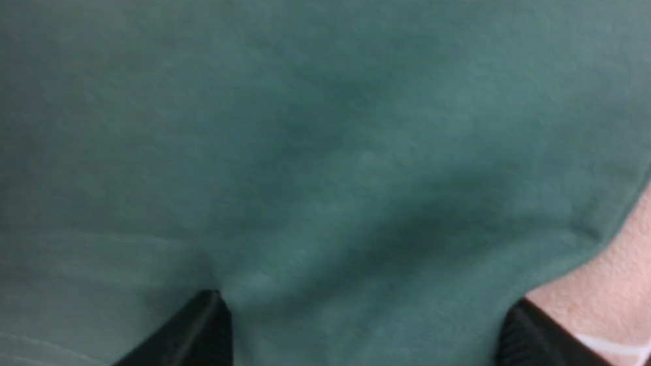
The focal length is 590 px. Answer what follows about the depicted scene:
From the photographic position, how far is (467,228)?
0.10 m

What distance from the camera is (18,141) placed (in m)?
0.10

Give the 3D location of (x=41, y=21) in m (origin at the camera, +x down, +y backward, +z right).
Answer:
(-0.026, -0.095, -0.045)

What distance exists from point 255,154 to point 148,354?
37 millimetres

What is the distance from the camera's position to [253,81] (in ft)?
0.32

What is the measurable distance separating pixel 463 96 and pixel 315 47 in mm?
25

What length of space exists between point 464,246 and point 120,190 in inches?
2.49

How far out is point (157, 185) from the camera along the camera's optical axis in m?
0.11

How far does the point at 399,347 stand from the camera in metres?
0.11

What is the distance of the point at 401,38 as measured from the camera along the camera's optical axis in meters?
0.09

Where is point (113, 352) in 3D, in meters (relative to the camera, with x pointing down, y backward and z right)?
(0.035, -0.122, -0.043)

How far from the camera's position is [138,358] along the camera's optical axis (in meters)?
0.09

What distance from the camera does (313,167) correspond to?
0.10 m

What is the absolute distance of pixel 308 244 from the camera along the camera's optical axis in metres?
0.11

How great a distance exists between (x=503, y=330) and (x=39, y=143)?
8.9 cm

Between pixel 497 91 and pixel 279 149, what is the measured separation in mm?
38

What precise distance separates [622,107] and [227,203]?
2.72 inches

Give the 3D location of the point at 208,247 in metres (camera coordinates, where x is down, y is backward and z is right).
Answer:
(0.012, -0.111, -0.022)
